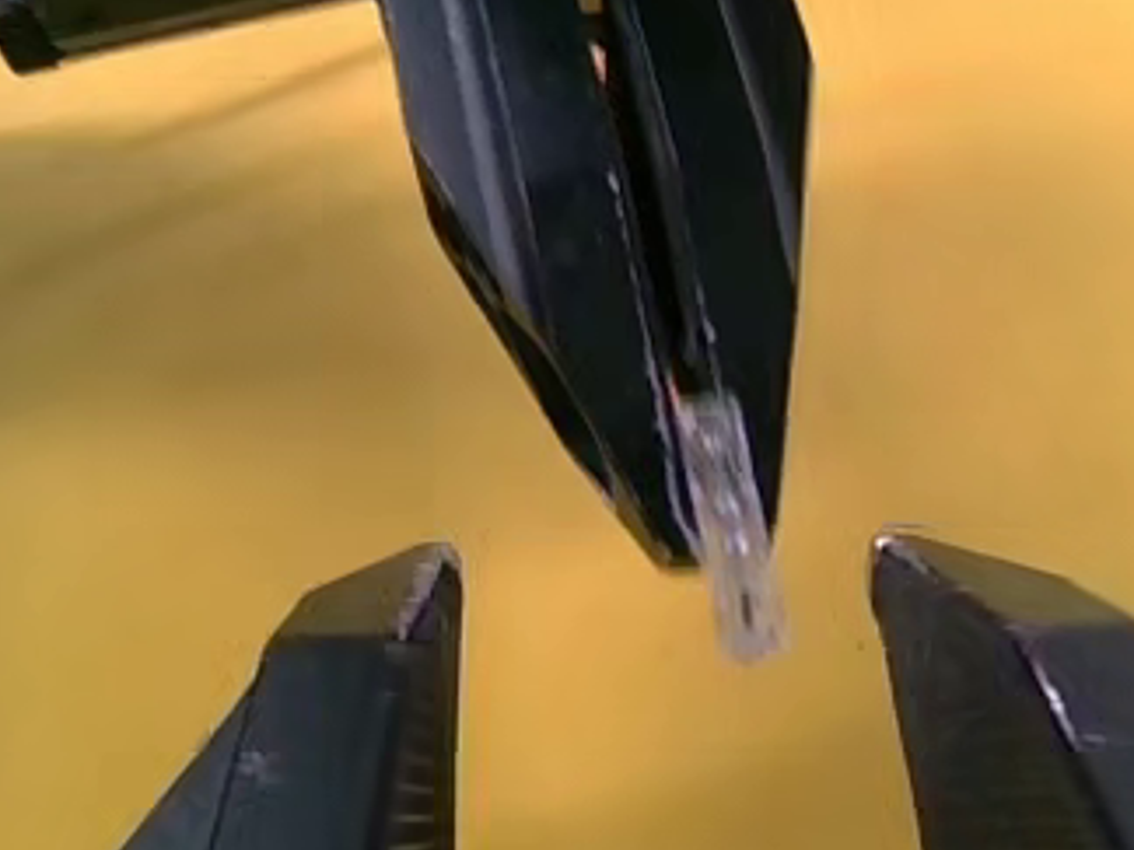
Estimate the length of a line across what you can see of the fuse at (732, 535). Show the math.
Real size ≈ 1.9 cm
Opposite edges: (708, 394), (754, 660)
Size in pixels = √((754 − 708)² + (660 − 394)²) = 270 px
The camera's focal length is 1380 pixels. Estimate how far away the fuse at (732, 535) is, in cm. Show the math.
Depth = focal length × real size ÷ size in pixels = 1380 × 1.9 ÷ 270 = 9.7 cm
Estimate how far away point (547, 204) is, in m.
0.103
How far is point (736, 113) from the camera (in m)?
0.110
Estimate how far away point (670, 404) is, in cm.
10.1
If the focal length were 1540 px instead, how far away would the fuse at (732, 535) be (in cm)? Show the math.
Depth = focal length × real size ÷ size in pixels = 1540 × 1.9 ÷ 270 = 10.8 cm
